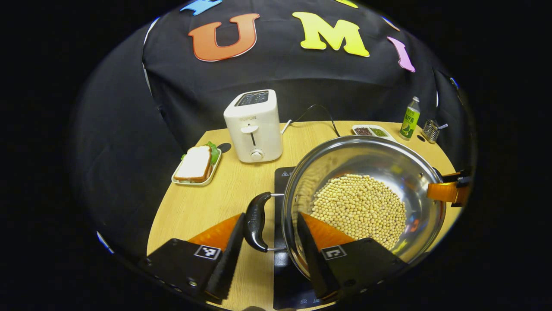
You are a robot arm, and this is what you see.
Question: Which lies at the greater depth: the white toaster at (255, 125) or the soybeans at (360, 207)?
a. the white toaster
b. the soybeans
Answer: a

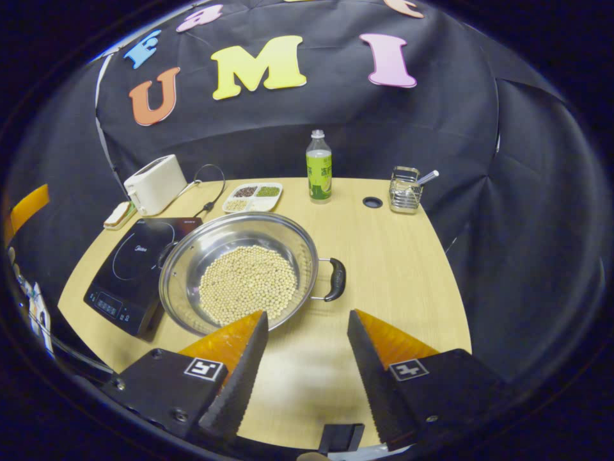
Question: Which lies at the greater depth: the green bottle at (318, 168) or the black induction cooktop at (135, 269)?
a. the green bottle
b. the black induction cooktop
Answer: a

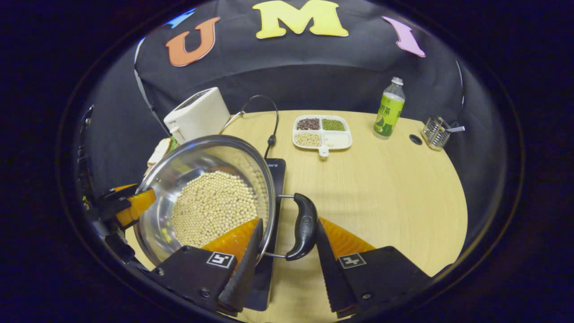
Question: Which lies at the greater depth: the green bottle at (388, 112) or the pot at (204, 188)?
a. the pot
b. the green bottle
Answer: b

